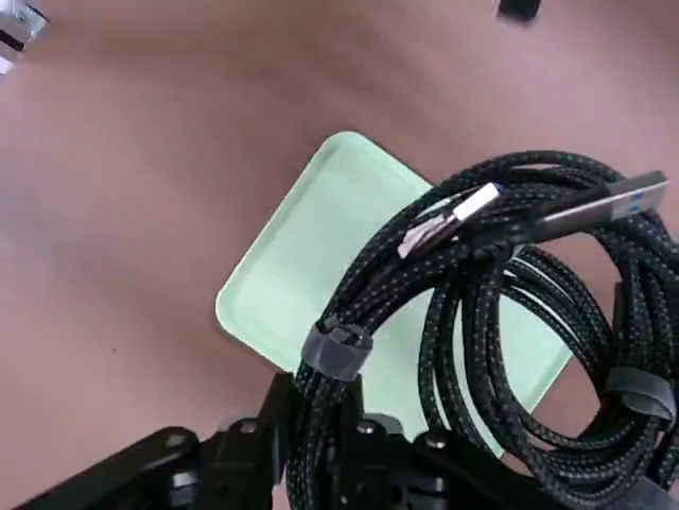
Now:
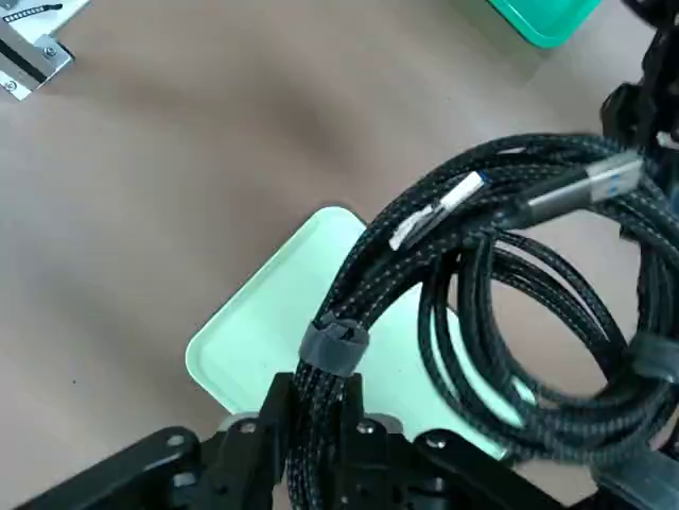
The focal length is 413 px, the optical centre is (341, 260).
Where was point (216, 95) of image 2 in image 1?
[201, 35]
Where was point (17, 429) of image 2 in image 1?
[72, 400]
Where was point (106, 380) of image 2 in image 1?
[144, 345]
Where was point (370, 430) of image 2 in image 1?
on the gripper
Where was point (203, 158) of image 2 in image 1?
[198, 106]
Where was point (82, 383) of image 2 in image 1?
[122, 350]
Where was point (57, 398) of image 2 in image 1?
[102, 368]
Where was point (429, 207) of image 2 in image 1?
moved
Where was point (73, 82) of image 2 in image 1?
[53, 47]
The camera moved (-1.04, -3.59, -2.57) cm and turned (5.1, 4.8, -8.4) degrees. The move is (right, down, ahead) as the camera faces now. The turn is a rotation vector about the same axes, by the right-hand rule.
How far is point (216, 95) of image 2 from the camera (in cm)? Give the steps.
Same point in image 1: (201, 35)
Lens distortion: small
Without the rotation = (201, 35) rotated by (-5.1, -4.8, 8.4) degrees = (200, 55)
Shift in y = 55 - 95 = -40 px
Pixels from centre = 55 - 260 = -205 px
Depth = (focal length · move down - pixels from centre · move ahead) / shift = (413 · (-3.59) - (-205) · (-2.57)) / (-40) = (-1482.67 - 526.85) / (-40) = -2009.52 / (-40) = 50.2 cm
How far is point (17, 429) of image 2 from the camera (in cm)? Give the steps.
Same point in image 1: (72, 400)
Lens distortion: small
Without the rotation = (72, 400) rotated by (-5.1, -4.8, 8.4) degrees = (-13, 405)
Shift in x = -13 - 17 = -30 px
Pixels from centre = -13 - 341 = -354 px
Depth = (focal length · move right - pixels from centre · move ahead) / shift = (413 · (-1.04) - (-354) · (-2.57)) / (-30) = (-429.52 - 909.78) / (-30) = -1339.3 / (-30) = 44.6 cm
